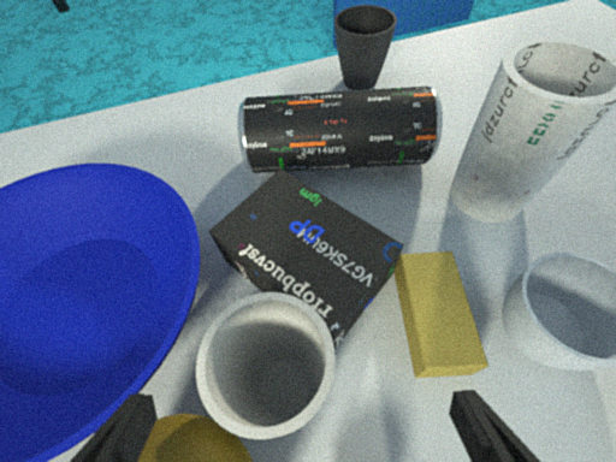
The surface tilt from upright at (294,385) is 90°.
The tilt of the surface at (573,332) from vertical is 90°.
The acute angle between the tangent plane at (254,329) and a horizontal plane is 85°.
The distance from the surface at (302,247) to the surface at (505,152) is 11.8 cm.
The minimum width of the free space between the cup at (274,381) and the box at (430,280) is 4.7 cm.
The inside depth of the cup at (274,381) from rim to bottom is 7.1 cm.
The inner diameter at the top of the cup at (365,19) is 4.6 cm.
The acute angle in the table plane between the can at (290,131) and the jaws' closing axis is 1°.
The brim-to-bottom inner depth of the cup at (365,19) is 5.0 cm.
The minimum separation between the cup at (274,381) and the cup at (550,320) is 9.5 cm.
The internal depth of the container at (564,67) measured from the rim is 9.2 cm.
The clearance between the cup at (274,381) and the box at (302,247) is 0.9 cm.
